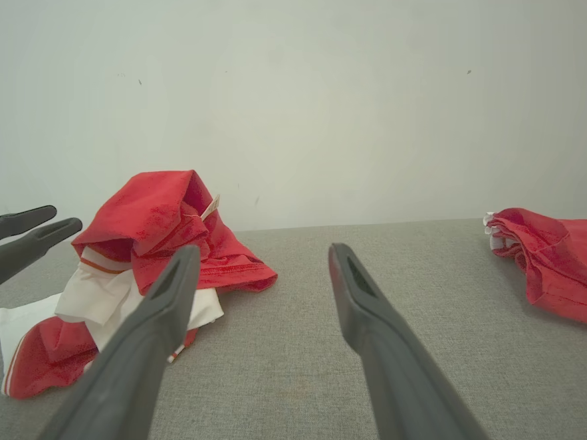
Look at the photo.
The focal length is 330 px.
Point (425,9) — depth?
Approximately 535mm
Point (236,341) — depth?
Approximately 275mm
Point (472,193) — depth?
Approximately 623mm
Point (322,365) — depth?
Approximately 249mm
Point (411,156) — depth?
Approximately 609mm
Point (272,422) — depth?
Approximately 211mm
